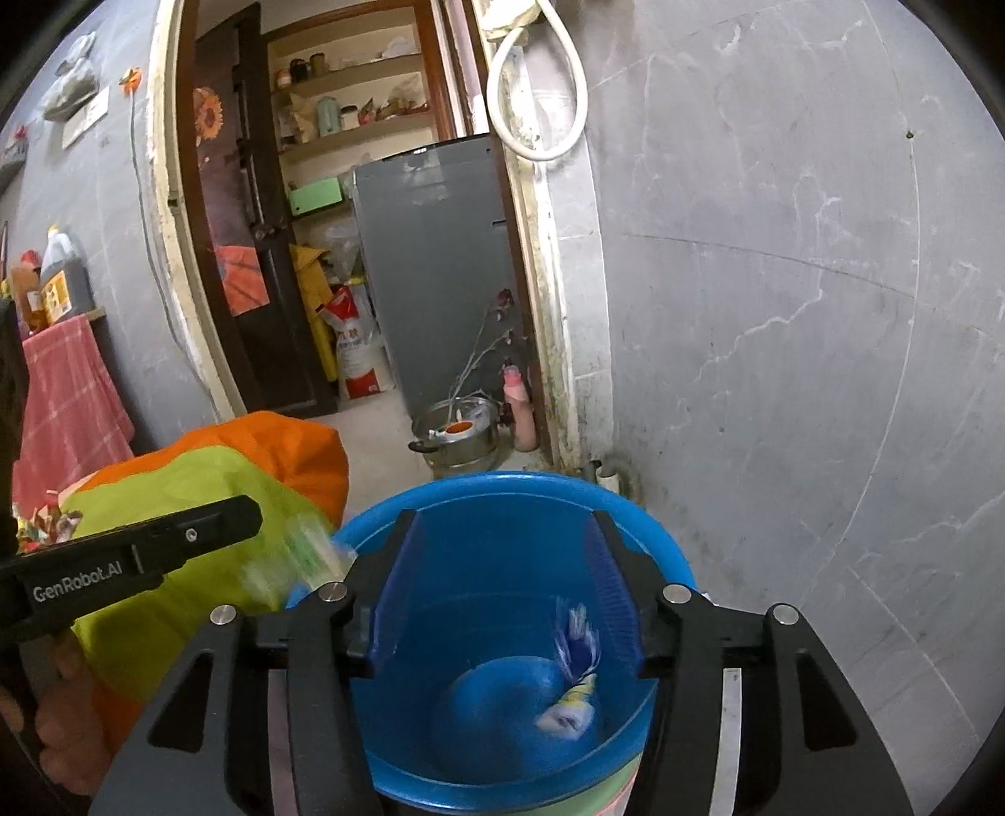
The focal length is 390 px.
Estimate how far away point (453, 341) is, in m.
1.097
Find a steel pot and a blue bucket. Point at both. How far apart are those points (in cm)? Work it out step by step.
Steel pot: pixel (462, 445), depth ≈ 94.8 cm
Blue bucket: pixel (451, 737), depth ≈ 30.7 cm
Gap across the image ≈ 27.8 cm
Depth gap = 94.8 - 30.7 = 64.1 cm
Straight-line distance = sqrt(gap across the image^2 + depth gap^2) = sqrt(27.8^2 + 64.1^2) = 69.9 cm
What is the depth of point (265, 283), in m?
1.239
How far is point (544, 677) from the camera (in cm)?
37.8
